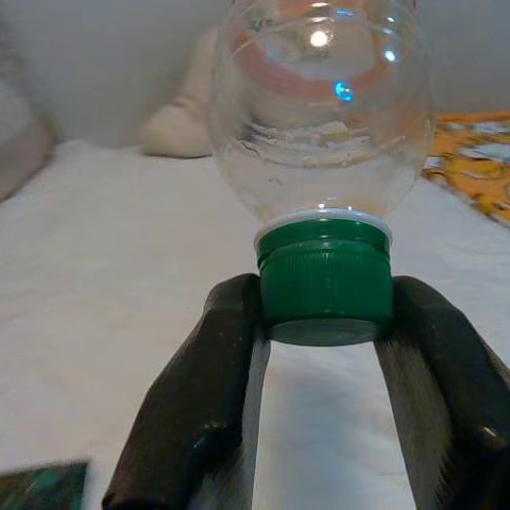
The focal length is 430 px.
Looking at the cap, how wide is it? about 27 millimetres
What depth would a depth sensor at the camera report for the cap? about 80 millimetres
